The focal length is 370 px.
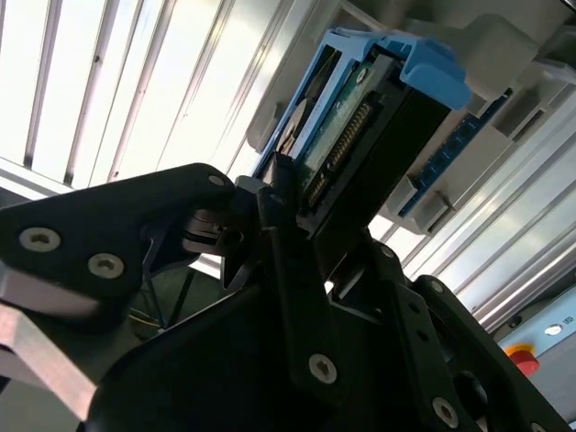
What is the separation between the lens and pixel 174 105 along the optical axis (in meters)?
0.325

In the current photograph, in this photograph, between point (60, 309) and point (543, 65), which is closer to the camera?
point (60, 309)

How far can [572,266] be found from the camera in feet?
1.322

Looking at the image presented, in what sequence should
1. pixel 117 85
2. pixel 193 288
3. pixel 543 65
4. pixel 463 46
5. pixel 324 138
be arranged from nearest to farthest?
pixel 324 138
pixel 463 46
pixel 543 65
pixel 117 85
pixel 193 288

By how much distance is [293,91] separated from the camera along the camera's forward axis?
0.310 metres

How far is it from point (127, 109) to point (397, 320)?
321mm

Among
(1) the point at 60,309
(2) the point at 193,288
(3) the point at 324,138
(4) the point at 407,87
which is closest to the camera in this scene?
(1) the point at 60,309

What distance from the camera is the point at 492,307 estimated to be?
443mm

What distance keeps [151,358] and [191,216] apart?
49 millimetres

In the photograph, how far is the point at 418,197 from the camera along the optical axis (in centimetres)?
32.9

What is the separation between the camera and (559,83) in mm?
296

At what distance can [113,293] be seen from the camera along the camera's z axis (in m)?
0.064

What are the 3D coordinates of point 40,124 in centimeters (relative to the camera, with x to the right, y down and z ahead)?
(-23.4, -8.7, 33.9)

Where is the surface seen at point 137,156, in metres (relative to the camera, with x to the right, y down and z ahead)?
(-0.147, -0.058, 0.354)

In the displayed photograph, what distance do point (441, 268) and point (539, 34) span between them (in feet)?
0.796

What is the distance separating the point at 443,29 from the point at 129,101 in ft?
0.856

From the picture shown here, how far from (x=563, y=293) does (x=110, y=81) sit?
1.637 feet

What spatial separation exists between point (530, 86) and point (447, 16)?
0.093m

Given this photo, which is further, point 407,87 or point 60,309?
point 407,87

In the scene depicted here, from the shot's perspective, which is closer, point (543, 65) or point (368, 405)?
point (368, 405)

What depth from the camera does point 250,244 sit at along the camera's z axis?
0.112 meters

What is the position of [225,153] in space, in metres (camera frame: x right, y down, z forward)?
(-0.060, -0.060, 0.349)

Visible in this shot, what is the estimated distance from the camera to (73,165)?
1.189ft
